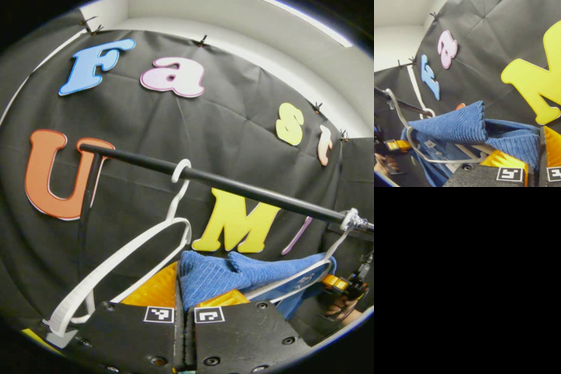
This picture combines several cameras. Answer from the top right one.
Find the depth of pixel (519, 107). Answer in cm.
approx. 55.1 cm
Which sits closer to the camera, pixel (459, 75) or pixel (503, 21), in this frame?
pixel (503, 21)
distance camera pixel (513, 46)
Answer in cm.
approx. 51.7 cm
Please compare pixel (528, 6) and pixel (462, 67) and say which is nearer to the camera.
pixel (528, 6)
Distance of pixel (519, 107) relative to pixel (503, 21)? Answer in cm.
approx. 43.0 cm
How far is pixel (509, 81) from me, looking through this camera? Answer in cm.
approx. 55.0 cm
